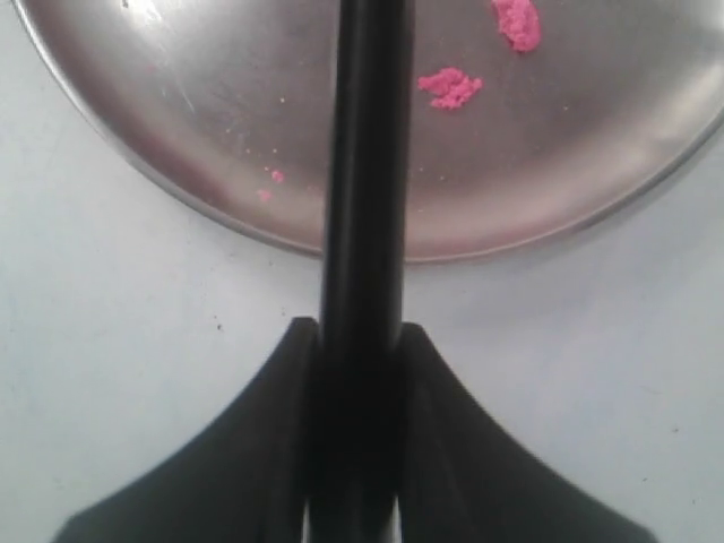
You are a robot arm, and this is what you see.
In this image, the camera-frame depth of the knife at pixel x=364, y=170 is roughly 10.8cm.
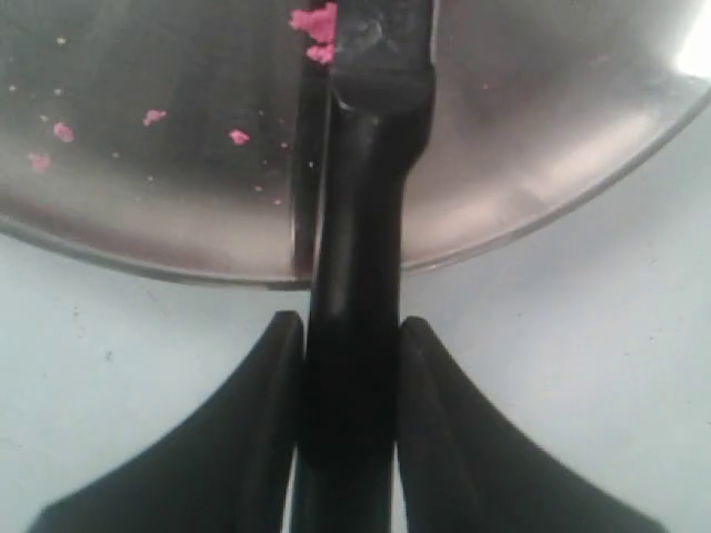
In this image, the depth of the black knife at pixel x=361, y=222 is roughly 10.8cm.
